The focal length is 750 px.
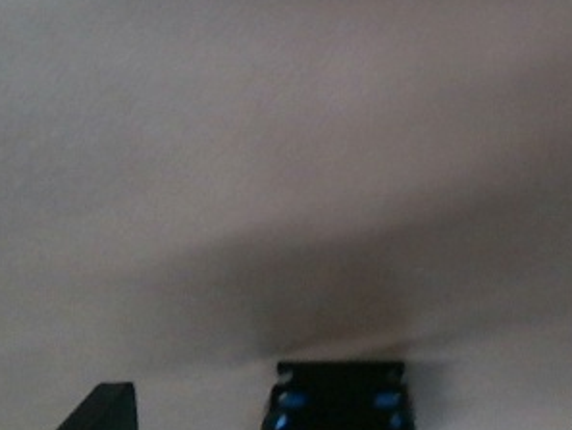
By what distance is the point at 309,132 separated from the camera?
16.6cm

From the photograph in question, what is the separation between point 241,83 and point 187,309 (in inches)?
2.32

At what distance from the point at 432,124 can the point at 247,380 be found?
8.2 centimetres

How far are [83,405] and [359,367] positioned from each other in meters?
0.068

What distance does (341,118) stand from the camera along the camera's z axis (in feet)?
0.539

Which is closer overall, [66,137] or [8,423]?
[66,137]

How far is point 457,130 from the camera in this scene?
163 millimetres

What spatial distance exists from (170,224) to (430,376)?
0.076 metres

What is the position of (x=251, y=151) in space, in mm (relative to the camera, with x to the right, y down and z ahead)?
(-7, -14, 169)

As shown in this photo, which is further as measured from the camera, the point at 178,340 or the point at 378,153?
the point at 178,340

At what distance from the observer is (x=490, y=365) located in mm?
191

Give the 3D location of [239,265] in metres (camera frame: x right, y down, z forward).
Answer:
(-0.010, 0.011, 0.183)

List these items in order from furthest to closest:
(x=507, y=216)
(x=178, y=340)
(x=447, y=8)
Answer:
(x=178, y=340)
(x=507, y=216)
(x=447, y=8)

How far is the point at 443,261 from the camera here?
17.8 cm

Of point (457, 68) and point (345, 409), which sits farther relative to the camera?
point (345, 409)

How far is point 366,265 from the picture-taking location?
0.592ft

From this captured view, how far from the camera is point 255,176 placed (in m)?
0.172

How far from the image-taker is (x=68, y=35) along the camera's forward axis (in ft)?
0.530

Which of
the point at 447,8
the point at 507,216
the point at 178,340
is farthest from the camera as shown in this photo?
the point at 178,340

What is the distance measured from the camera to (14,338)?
0.197 meters

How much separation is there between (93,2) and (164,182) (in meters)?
0.042

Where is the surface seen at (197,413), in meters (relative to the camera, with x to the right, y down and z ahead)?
(-0.022, 0.050, 0.204)

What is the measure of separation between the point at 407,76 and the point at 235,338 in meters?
0.079
